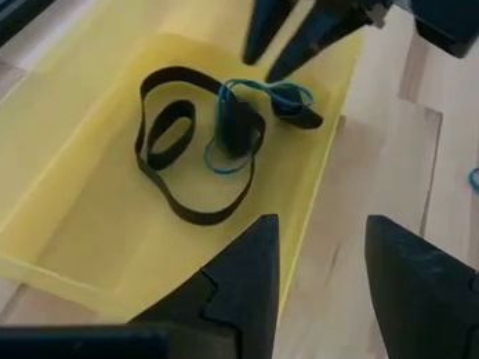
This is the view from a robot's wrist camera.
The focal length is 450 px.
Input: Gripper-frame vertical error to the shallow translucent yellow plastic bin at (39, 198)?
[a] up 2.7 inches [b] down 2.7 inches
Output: [b]
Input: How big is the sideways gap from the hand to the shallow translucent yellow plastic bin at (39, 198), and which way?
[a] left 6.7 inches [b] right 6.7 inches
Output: [a]
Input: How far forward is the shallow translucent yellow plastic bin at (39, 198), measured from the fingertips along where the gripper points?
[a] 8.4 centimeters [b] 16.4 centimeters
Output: [b]
